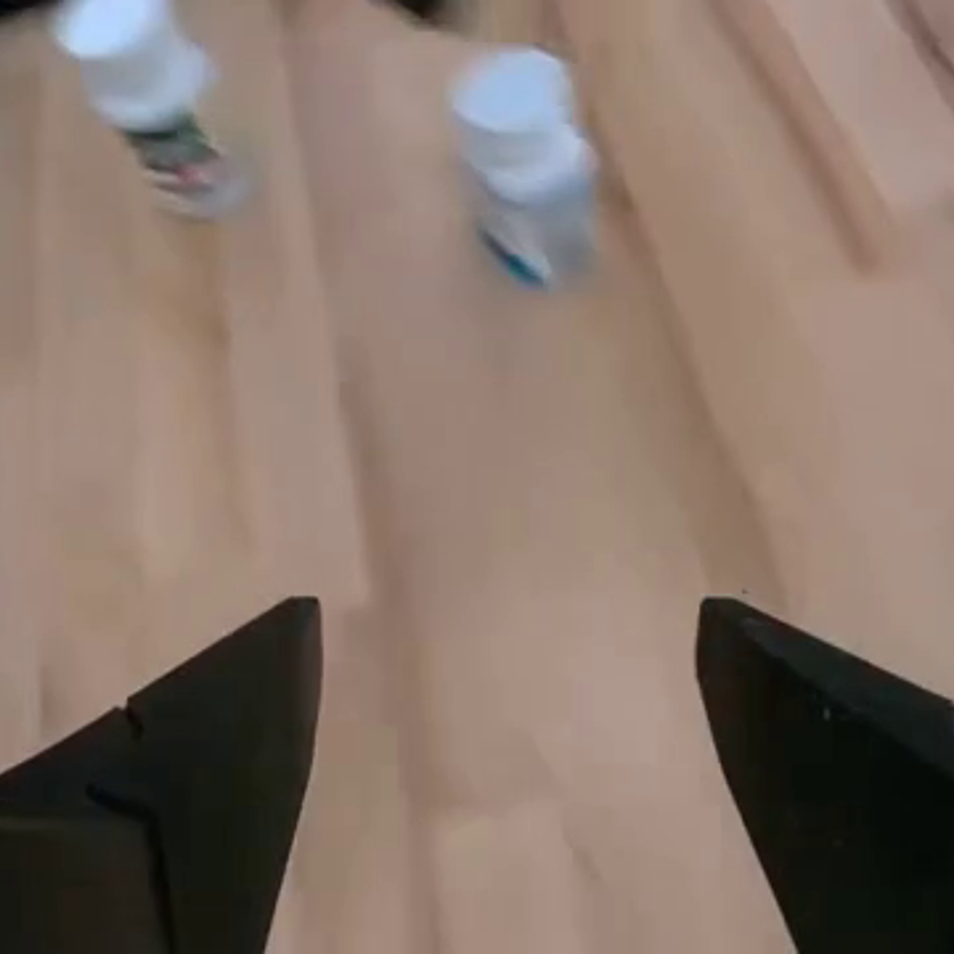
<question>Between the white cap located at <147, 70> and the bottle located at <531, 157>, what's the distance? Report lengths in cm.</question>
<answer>16.5</answer>
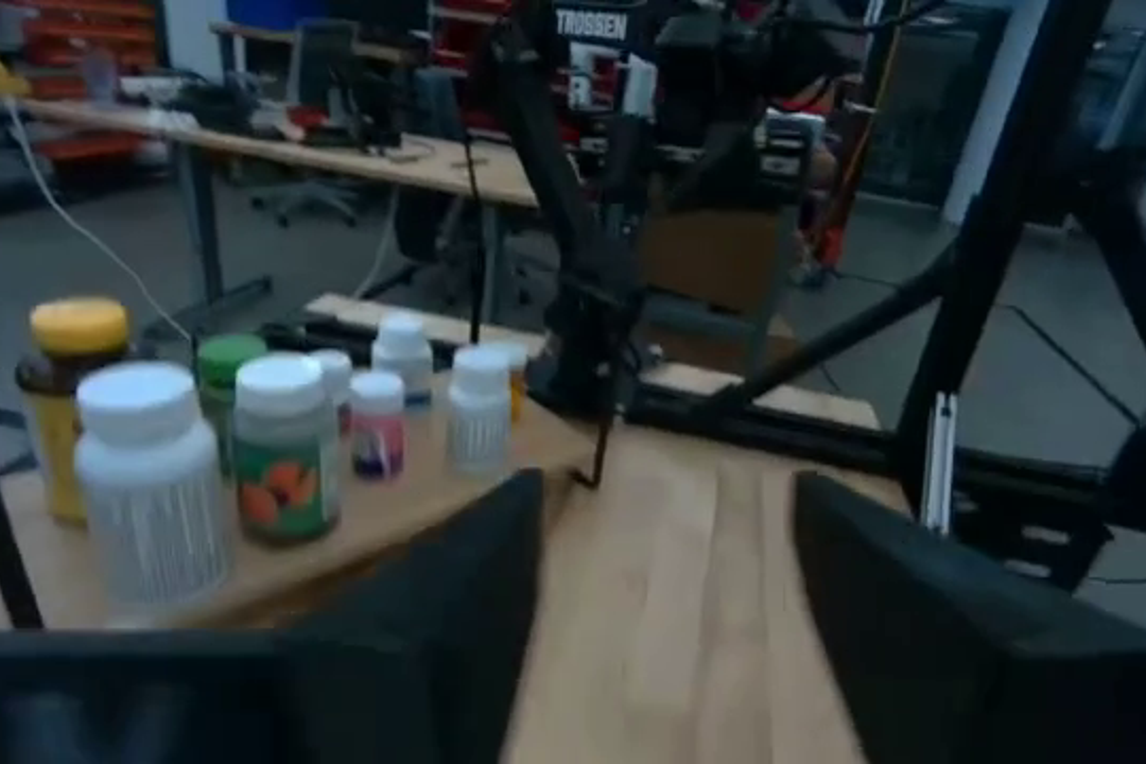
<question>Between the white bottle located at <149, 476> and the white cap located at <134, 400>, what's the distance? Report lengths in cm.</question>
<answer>4.1</answer>
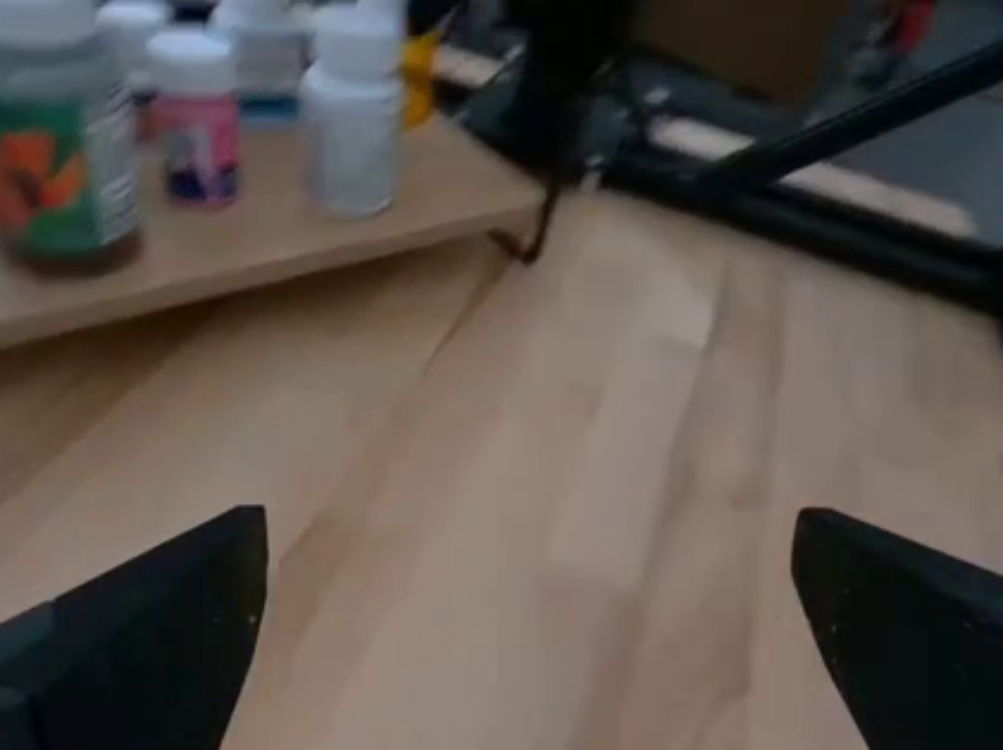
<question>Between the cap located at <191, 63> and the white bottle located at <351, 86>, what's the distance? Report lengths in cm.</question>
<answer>7.3</answer>
